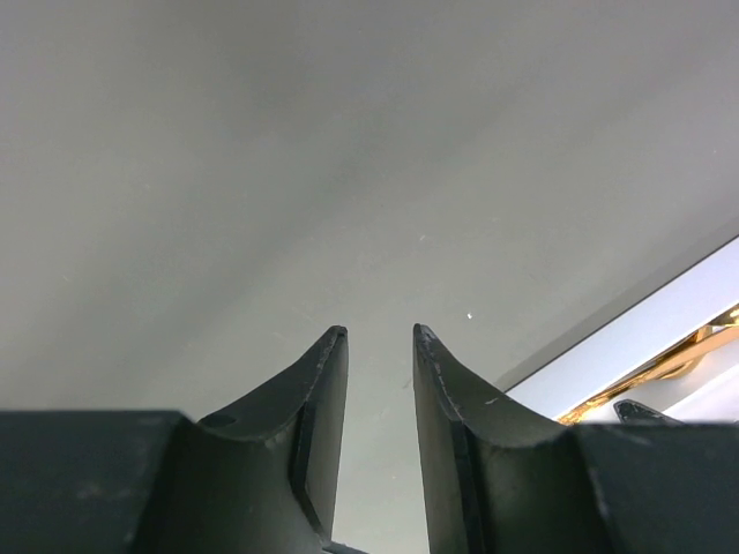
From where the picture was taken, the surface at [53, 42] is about sixteen centimetres away.
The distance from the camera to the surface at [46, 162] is eighteen centimetres.
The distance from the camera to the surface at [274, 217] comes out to twenty-one centimetres.
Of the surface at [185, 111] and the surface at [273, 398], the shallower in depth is the surface at [273, 398].
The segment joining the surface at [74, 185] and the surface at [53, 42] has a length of five centimetres.
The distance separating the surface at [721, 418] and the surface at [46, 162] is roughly fifty-one centimetres.
